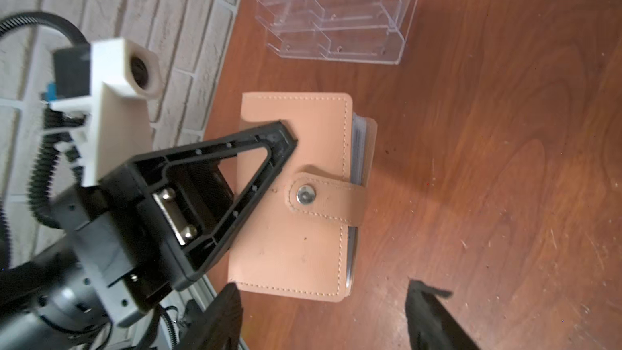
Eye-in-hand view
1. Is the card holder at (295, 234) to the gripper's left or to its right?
Left
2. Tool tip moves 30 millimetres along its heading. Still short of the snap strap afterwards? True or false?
True
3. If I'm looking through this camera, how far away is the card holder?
153 millimetres
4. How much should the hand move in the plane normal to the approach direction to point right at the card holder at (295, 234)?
Left by 18 millimetres, then down by 23 millimetres
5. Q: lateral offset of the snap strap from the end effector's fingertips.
Left by 1 millimetre
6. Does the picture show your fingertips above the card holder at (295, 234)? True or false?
False
